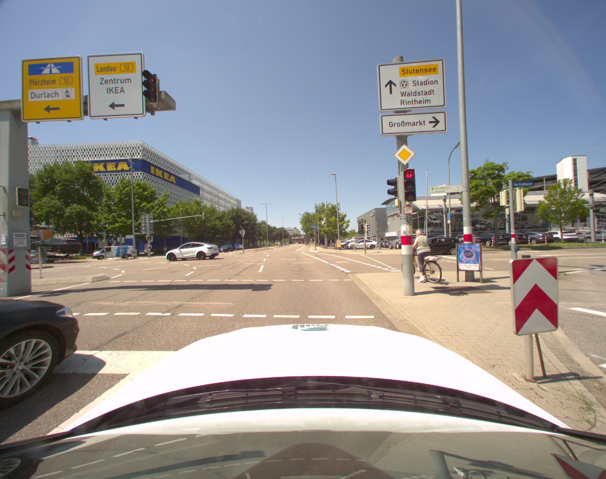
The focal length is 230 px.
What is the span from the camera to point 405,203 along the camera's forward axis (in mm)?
51055

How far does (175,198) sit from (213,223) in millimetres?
30088

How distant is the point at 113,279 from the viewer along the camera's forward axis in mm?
9679

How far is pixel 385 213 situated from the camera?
74856 mm

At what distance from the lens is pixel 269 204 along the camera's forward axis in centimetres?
5146

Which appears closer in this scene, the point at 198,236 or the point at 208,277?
the point at 208,277

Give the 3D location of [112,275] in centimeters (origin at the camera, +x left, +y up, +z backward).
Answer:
(977, -185, -1138)

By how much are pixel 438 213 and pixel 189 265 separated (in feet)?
135

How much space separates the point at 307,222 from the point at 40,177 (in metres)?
56.3

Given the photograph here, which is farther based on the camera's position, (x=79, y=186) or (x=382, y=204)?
(x=382, y=204)

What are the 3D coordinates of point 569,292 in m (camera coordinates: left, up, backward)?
(-6.63, -1.36, -5.74)

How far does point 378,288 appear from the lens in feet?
21.8

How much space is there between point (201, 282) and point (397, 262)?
10.8m

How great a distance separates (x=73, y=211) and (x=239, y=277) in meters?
52.1

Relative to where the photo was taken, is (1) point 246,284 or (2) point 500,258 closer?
(1) point 246,284

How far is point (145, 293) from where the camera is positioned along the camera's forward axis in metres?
6.71

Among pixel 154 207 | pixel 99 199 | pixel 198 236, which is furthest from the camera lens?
pixel 198 236

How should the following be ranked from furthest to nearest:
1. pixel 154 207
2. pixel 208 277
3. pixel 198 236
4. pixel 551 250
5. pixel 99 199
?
pixel 198 236 → pixel 99 199 → pixel 154 207 → pixel 551 250 → pixel 208 277

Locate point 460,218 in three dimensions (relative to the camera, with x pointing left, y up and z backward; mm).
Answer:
(-38616, 4889, -57277)

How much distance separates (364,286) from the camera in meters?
7.16

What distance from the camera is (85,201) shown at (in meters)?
44.7

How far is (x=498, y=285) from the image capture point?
6.74 metres

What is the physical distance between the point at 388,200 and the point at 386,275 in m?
56.1
